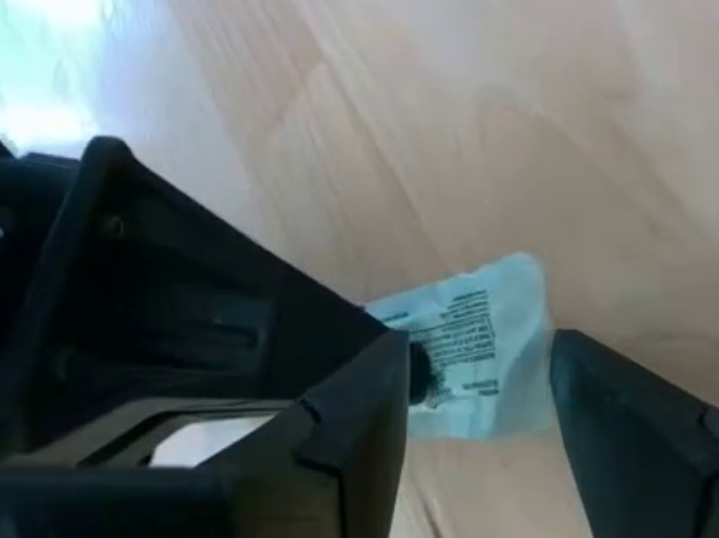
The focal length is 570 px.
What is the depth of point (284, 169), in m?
0.17
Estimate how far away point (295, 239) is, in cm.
16.6
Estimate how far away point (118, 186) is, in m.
0.11
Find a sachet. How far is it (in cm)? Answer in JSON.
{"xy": [465, 354], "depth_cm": 12.7}
